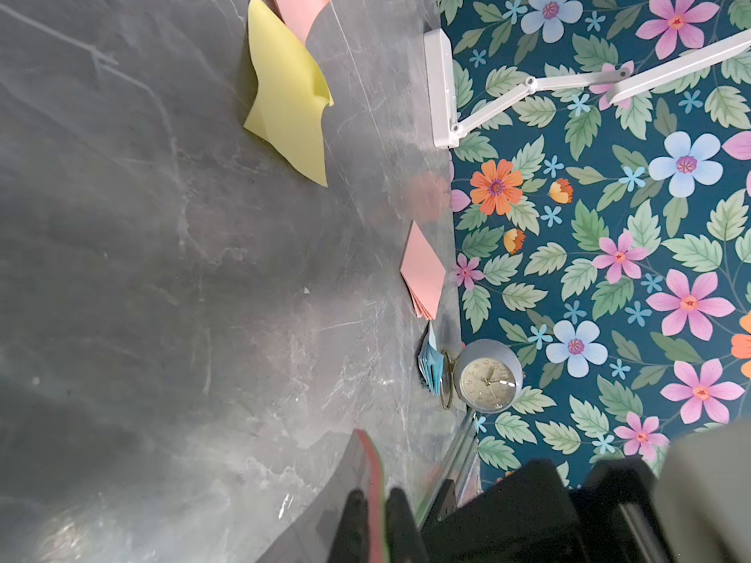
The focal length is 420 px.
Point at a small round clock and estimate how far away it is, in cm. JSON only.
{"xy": [488, 373], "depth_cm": 53.1}
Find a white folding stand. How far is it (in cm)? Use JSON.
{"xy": [451, 130], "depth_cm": 58.1}
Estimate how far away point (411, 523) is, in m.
0.081
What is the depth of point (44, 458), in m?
0.121
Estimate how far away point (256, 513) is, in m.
0.203
